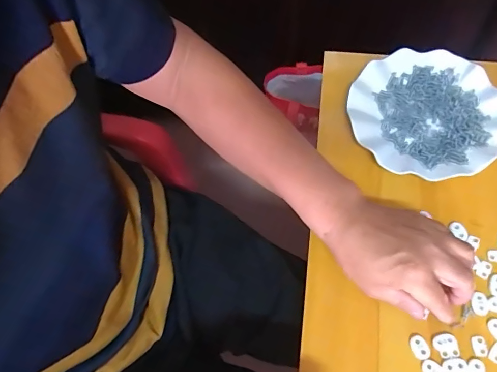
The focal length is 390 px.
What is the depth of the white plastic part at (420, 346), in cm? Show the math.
Edges: (412, 335), (426, 359)
True size: about 2.7 cm
Apparent size = sqrt((426 - 412)^2 + (359 - 335)^2) = 28 px
Distance from the camera = focal length * true size / apparent size = 390 * 2.7 / 28 = 37.6 cm
